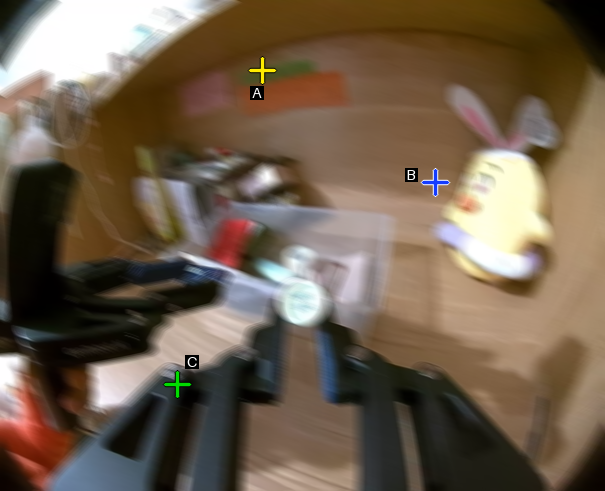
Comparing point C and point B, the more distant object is point B.
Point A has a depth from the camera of 0.33 meters.
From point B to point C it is 0.42 meters.
